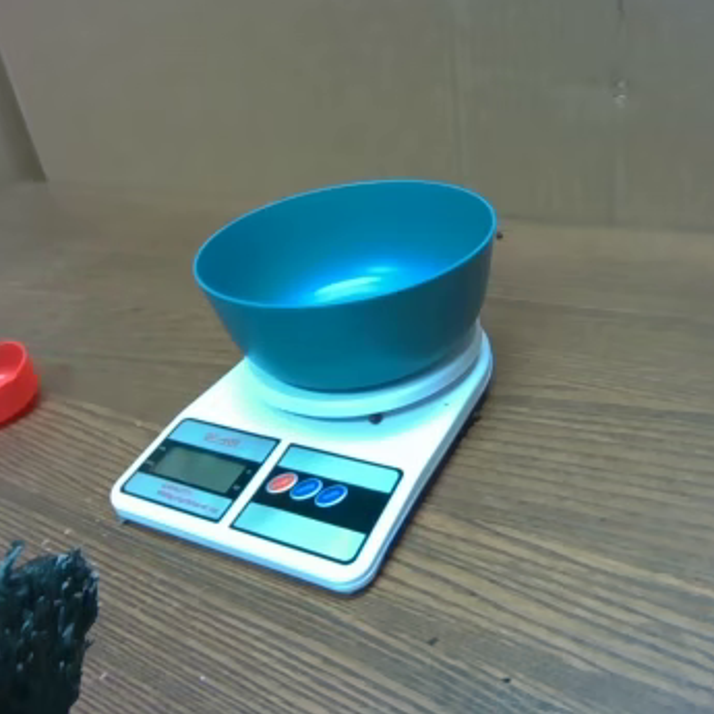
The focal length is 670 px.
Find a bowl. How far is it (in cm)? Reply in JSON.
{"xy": [344, 274], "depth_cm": 45.3}
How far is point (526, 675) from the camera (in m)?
0.253
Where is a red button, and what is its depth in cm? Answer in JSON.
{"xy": [286, 481], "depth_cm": 33.1}
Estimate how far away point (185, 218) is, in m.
0.764
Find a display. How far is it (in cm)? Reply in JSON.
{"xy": [203, 470], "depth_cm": 34.8}
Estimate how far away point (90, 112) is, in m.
0.867
